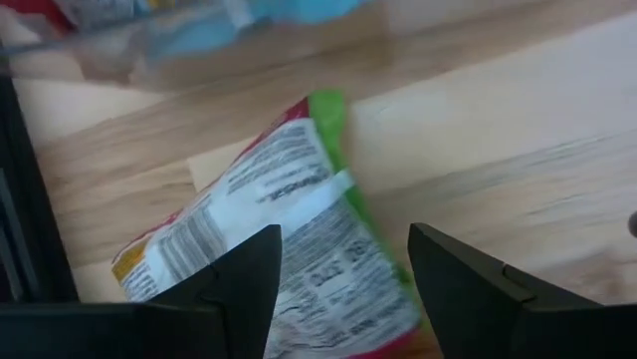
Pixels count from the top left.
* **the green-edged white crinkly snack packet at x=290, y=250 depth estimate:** 115 mm
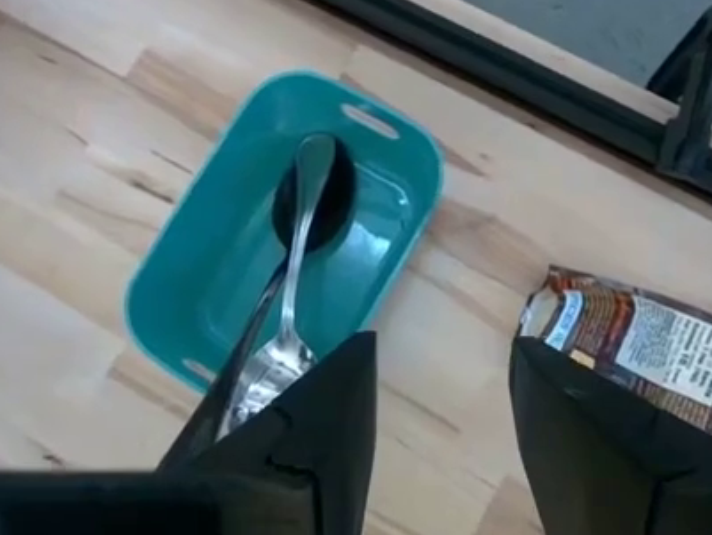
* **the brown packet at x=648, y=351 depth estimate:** 293 mm
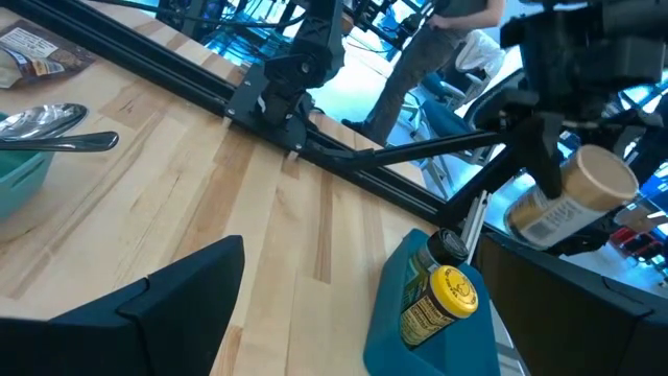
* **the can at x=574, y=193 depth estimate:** 304 mm
